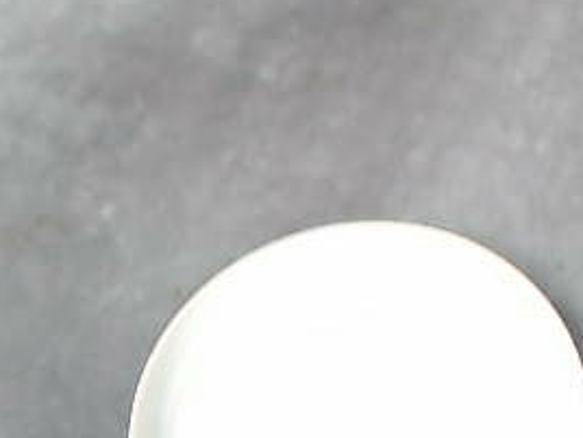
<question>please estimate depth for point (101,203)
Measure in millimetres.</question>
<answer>Approximately 579 millimetres.</answer>
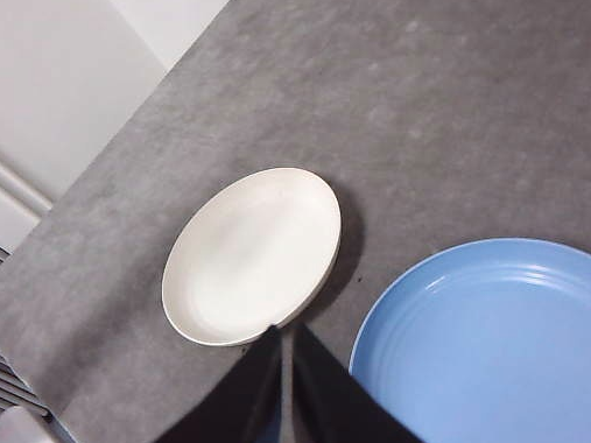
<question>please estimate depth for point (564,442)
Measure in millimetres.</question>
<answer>Approximately 314 millimetres.</answer>
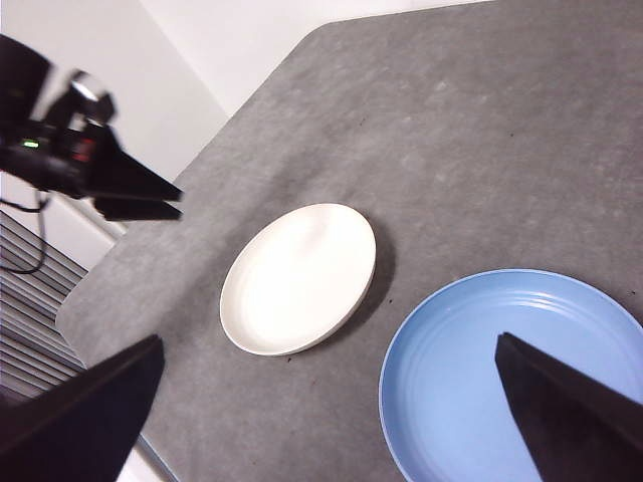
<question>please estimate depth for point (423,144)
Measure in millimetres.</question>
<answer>Approximately 570 millimetres.</answer>
